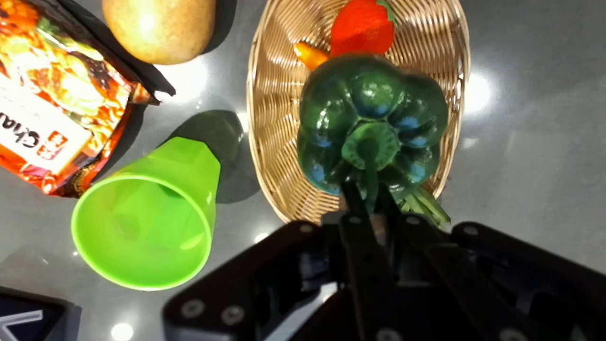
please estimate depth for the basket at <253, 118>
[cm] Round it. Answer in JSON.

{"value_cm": 25}

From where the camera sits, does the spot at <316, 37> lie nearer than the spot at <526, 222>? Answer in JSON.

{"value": true}

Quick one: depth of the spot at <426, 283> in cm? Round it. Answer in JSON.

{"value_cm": 10}

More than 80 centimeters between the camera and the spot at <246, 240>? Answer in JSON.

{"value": false}

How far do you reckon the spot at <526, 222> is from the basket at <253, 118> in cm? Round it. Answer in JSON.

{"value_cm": 32}

